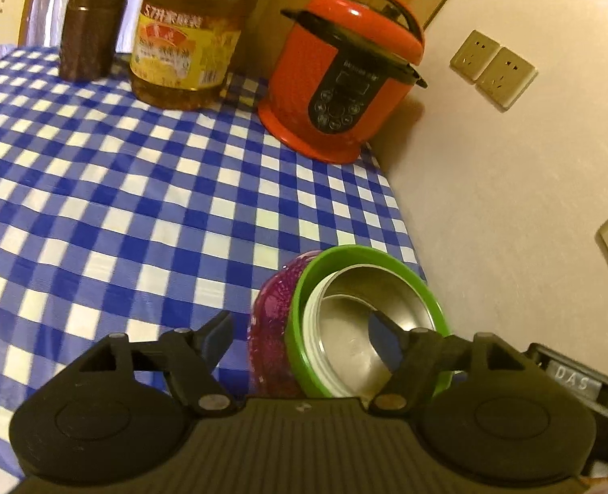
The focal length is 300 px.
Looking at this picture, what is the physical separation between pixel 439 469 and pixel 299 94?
0.440m

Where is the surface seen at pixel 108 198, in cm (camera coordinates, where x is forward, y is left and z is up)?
(26.8, 20.8, 5.1)

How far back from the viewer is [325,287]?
0.210m

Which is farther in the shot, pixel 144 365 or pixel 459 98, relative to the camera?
pixel 459 98

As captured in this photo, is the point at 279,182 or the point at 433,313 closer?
the point at 433,313

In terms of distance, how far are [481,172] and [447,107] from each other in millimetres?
147

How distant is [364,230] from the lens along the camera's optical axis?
0.424 meters

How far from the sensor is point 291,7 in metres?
0.429

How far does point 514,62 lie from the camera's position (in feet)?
0.953

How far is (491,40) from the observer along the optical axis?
325 millimetres

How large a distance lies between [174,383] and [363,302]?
0.218 m

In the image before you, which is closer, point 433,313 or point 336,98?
point 433,313

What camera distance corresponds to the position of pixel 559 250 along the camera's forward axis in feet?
0.801

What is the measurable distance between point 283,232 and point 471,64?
16.25 inches

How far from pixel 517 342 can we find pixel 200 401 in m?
0.357

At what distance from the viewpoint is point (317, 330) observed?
18.9 cm

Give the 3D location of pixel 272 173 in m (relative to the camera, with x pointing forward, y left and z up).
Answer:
(0.409, 0.044, 0.103)

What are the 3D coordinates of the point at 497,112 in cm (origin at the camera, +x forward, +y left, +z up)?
(33.3, -28.0, 19.2)

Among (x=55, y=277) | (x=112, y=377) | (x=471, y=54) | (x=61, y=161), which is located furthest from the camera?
(x=471, y=54)

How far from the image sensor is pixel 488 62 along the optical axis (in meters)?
0.336

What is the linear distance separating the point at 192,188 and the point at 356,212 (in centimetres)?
23.6

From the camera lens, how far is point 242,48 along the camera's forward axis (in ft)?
1.605

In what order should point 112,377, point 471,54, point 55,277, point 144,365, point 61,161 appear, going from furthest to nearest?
point 471,54 > point 61,161 > point 55,277 > point 144,365 > point 112,377
